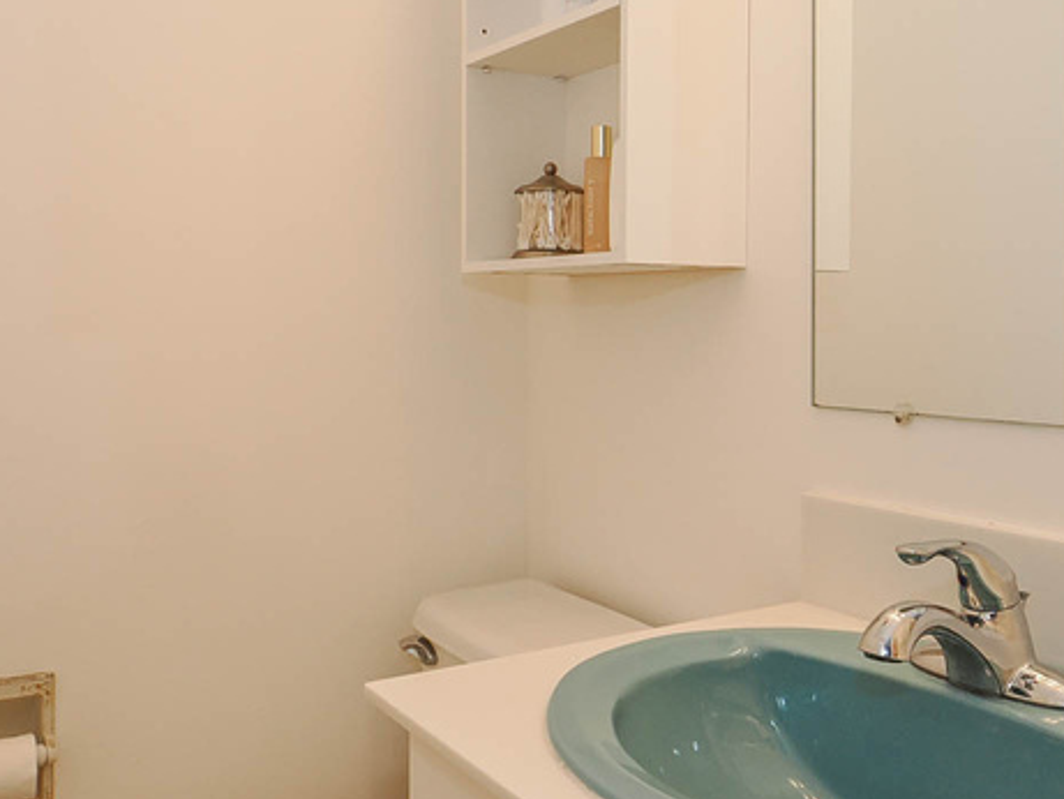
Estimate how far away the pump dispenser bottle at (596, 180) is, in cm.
130.7
